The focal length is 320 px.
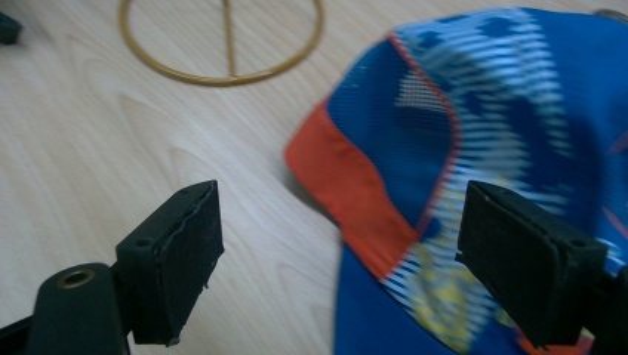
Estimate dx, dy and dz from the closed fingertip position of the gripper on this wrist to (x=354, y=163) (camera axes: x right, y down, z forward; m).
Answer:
(0.012, -0.014, 0.054)

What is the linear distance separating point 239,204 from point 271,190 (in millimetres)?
21

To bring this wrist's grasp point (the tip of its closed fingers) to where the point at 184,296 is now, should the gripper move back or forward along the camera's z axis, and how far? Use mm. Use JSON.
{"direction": "back", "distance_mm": 41}

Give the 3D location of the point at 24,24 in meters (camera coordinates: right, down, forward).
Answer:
(-0.210, -0.111, 0.233)

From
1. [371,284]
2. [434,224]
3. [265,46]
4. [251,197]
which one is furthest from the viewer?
[265,46]

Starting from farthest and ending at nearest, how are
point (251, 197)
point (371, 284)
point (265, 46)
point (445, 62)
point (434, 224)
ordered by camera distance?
point (265, 46)
point (251, 197)
point (371, 284)
point (434, 224)
point (445, 62)

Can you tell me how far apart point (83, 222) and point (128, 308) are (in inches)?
5.61

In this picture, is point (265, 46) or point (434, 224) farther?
point (265, 46)

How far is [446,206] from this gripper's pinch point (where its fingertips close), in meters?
0.054

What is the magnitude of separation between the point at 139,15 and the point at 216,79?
92 mm

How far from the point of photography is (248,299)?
164 mm

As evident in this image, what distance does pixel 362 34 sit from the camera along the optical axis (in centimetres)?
26.2

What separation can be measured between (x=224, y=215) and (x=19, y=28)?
19.4cm

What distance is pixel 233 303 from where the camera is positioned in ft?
0.533

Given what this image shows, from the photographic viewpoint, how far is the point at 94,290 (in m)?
0.056

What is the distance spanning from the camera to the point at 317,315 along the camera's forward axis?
16.4 centimetres

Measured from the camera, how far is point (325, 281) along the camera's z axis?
6.77 inches

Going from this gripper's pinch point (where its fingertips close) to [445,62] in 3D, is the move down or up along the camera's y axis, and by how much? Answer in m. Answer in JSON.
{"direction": "up", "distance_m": 0.050}

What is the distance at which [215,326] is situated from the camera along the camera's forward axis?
0.516 ft

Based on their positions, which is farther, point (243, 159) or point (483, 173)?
point (243, 159)

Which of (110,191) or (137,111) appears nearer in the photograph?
(110,191)

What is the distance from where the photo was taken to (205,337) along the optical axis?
0.155 metres

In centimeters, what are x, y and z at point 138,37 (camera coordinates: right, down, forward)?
(-13.0, -10.4, 23.7)

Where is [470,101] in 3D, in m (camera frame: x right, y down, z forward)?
(0.060, -0.029, 0.122)

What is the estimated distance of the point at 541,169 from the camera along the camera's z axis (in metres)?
0.116

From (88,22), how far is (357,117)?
0.738ft

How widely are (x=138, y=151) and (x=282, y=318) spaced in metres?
0.130
